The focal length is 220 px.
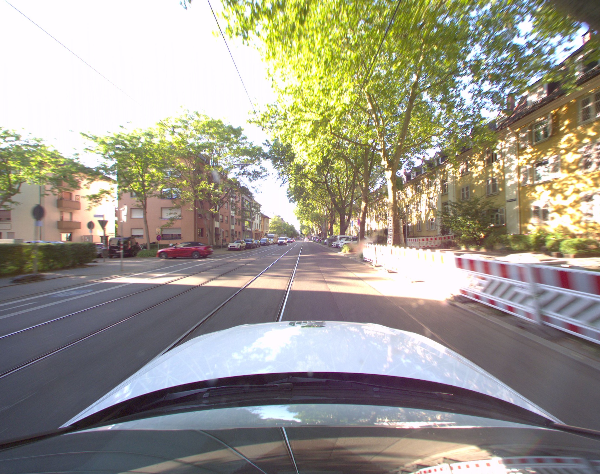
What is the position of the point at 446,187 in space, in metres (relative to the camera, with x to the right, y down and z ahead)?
(18.25, -6.15, 28.83)

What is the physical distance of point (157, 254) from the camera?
23.2m

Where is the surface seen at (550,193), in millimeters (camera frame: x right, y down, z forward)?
(17251, -2924, 15715)

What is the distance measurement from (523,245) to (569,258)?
10.1 m

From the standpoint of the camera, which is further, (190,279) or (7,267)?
(7,267)

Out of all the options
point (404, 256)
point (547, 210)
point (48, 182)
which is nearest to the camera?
point (404, 256)

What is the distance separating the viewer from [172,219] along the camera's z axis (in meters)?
27.7

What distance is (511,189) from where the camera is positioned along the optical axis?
60.7 ft

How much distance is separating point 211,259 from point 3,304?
11.7m

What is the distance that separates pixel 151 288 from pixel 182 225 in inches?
1085

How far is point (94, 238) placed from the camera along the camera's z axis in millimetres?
35463

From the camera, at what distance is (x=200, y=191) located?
1104 inches

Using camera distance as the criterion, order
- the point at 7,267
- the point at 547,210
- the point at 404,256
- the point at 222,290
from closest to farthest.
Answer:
the point at 222,290 → the point at 404,256 → the point at 7,267 → the point at 547,210

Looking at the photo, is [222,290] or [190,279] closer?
[222,290]

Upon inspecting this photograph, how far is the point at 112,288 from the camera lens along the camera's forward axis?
7.39 meters

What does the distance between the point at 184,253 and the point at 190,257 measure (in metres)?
1.30

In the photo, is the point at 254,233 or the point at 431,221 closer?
the point at 431,221

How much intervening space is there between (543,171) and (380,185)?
11.3 m

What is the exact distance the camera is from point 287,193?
47.6 m

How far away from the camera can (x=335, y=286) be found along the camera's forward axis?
274 inches

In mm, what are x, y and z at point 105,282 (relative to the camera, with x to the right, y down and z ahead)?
(-7508, 1752, 8481)

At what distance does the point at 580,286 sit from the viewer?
9.74ft

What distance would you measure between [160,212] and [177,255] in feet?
57.1
